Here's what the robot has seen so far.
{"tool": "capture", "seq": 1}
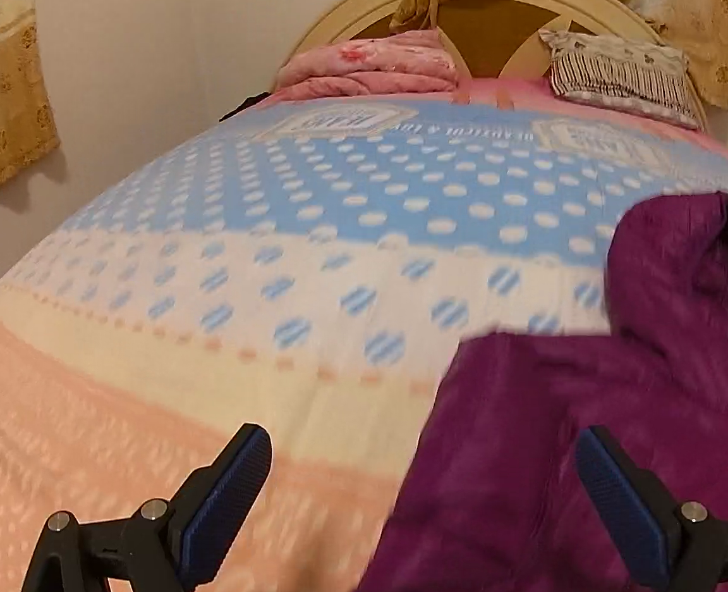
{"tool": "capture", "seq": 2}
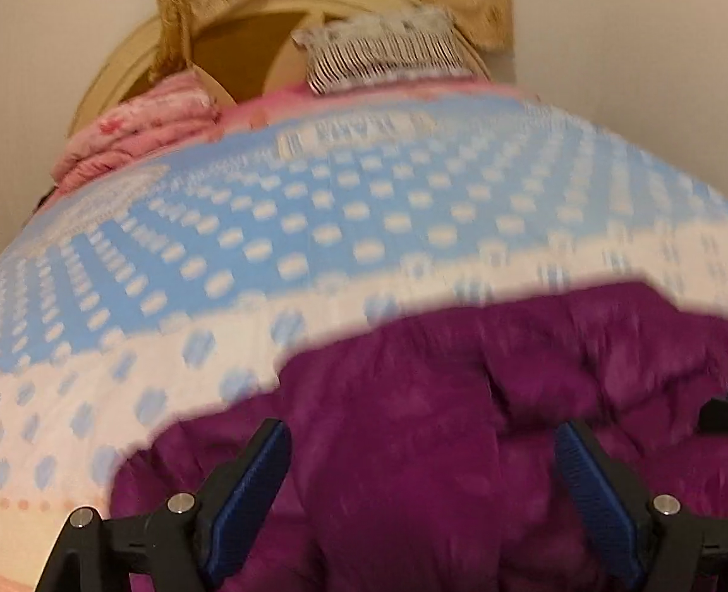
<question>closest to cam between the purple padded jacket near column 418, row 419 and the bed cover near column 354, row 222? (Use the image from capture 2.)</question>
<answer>The purple padded jacket.</answer>
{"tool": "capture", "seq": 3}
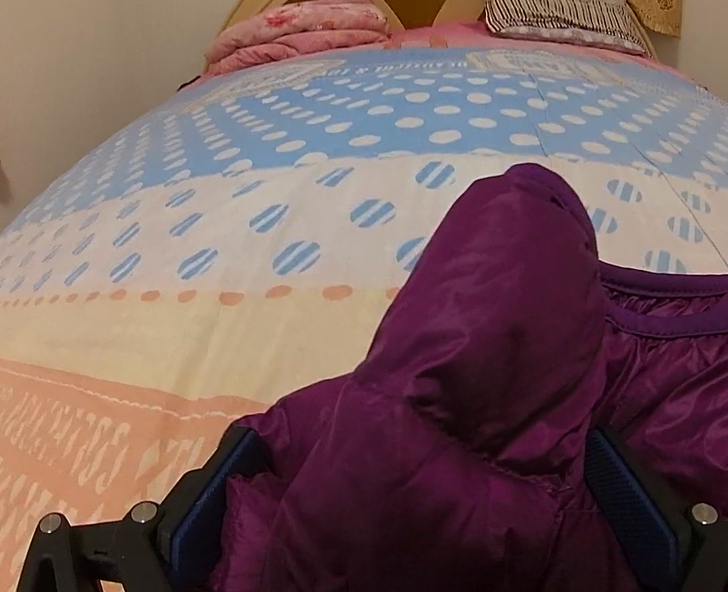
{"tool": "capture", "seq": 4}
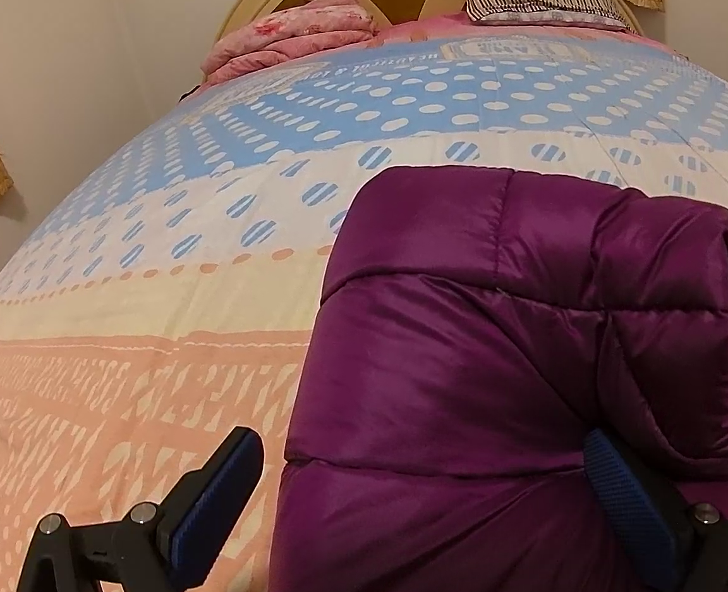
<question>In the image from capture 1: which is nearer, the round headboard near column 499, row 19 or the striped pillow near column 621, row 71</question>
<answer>The striped pillow.</answer>
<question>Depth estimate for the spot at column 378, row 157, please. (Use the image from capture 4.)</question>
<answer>32.7 cm.</answer>
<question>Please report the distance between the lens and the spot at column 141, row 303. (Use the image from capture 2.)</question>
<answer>35.0 cm.</answer>
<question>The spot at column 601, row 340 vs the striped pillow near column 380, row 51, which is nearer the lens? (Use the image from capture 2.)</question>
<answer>The spot at column 601, row 340.</answer>
